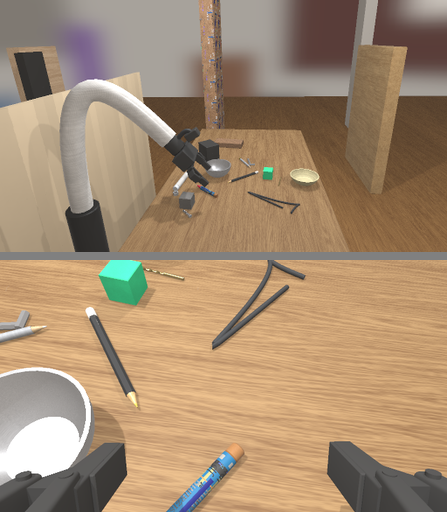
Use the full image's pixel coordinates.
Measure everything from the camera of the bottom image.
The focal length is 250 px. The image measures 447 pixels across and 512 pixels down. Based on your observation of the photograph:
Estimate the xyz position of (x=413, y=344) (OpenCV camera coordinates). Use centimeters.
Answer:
(19.6, -4.3, 25.8)

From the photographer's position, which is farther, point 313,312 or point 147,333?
point 313,312

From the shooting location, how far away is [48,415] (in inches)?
7.86

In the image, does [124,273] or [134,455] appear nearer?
[134,455]

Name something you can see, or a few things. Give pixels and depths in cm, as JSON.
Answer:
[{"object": "cube", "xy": [124, 281], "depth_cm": 24.8}, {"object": "bowl", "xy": [42, 422], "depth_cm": 19.7}, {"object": "pencil", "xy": [112, 356], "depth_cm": 22.8}, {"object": "marker", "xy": [208, 479], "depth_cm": 17.2}]

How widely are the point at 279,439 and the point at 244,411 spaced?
0.121 ft

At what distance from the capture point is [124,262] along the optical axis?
26.0 cm

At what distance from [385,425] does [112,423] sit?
226 mm

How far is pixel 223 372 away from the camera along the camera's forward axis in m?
0.23

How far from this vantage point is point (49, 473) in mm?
178

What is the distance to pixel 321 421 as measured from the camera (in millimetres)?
210

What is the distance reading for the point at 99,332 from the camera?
242 millimetres

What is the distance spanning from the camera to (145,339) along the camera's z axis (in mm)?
249

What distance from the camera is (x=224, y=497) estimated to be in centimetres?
17.8

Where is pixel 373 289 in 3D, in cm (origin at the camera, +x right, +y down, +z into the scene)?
(18.0, -11.5, 30.0)

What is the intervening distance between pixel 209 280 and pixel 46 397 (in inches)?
8.25

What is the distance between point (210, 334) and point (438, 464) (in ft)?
0.73

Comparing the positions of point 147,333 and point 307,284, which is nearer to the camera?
point 147,333
